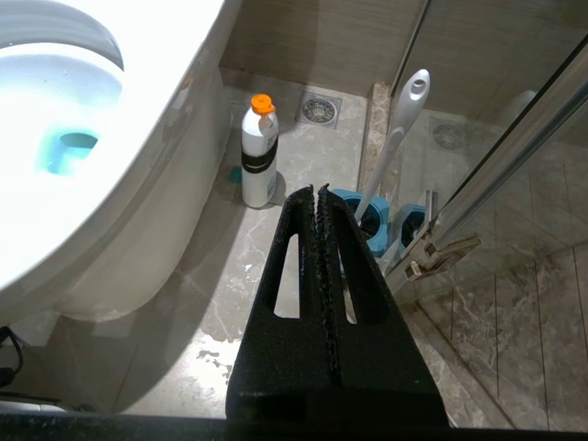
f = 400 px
Distance of the point at <189, 313> from the lens?
=> about 0.666 m
Which is nearer to us in this shot, the point at <185, 38> or the point at <512, 318>?
=> the point at <185, 38>
If I'm looking through this camera, how far away is the point at <245, 190>?
=> about 0.730 m
In this photo, does the point at <163, 295> lie less than 2 m from the point the shot was taken from? Write 1 for yes and 0 for no.
=> 1
